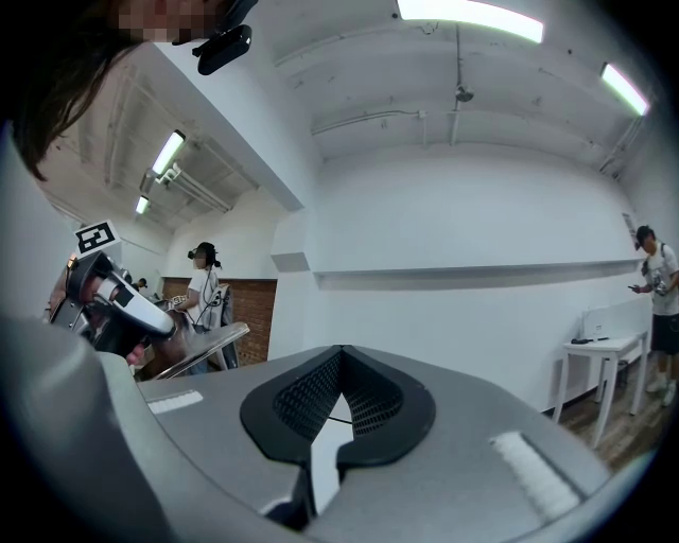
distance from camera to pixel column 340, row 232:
5 ft.
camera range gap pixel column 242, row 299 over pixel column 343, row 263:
2 ft.
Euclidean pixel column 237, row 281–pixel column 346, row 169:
7 ft.
